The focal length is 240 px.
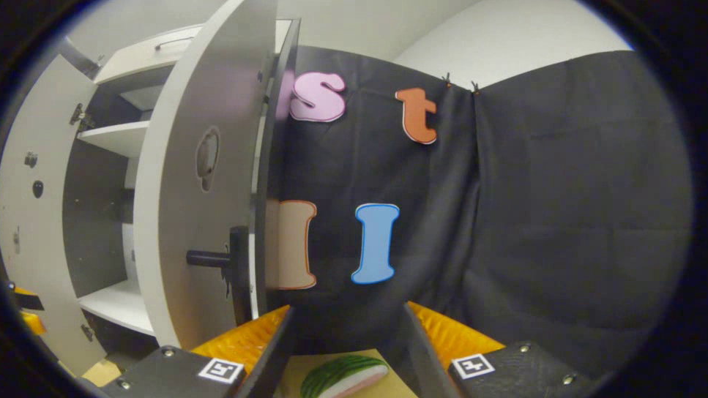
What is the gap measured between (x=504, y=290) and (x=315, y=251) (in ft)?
2.464

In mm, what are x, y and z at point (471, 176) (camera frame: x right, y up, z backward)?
(519, 117, -944)

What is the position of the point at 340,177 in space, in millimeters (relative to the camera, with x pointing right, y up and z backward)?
(-45, 79, -753)

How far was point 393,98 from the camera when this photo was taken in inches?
33.44

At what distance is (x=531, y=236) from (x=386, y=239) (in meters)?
0.565

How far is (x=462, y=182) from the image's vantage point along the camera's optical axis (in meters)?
0.897

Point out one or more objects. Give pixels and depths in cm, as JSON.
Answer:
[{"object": "watermelon slice", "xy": [343, 379], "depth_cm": 44.6}]

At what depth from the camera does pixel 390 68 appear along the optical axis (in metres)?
0.871

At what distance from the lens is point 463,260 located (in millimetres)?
891

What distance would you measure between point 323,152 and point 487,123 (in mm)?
818

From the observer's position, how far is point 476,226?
36.42 inches

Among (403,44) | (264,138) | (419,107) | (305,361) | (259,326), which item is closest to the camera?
(259,326)

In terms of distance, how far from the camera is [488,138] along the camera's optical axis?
94.2 centimetres

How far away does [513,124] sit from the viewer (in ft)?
2.700

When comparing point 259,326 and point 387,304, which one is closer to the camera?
point 259,326

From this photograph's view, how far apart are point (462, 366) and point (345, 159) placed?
736 millimetres

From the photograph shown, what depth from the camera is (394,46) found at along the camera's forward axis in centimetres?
188.5

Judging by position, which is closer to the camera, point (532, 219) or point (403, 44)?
point (532, 219)
